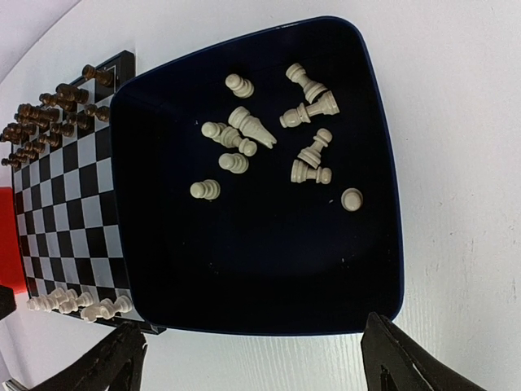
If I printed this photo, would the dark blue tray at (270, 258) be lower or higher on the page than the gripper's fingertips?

higher

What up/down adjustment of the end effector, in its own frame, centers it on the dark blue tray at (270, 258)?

4.8 centimeters down

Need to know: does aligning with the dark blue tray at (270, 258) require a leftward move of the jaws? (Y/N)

N

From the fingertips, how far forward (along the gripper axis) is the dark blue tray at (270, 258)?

10.6 centimeters

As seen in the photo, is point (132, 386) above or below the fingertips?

below

